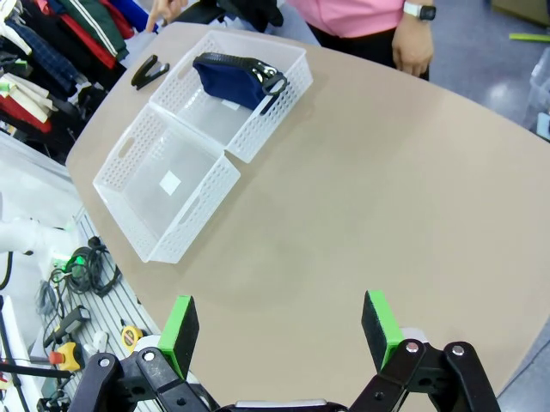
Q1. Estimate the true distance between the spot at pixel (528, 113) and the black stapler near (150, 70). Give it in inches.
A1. roughly 65 in

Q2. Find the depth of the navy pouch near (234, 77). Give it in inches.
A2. Approximately 20 in.

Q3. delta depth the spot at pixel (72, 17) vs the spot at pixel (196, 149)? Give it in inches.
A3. Roughly 24 in.

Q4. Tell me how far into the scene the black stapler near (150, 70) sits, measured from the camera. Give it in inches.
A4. The depth is 32 in.

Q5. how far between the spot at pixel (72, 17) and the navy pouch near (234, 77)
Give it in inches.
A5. Estimated: 59 in.

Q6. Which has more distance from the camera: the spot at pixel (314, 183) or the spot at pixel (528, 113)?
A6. The spot at pixel (528, 113), by depth.

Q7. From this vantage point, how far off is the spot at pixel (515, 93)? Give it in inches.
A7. 46 in or so.

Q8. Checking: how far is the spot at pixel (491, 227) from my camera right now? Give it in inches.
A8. The depth is 13 in.

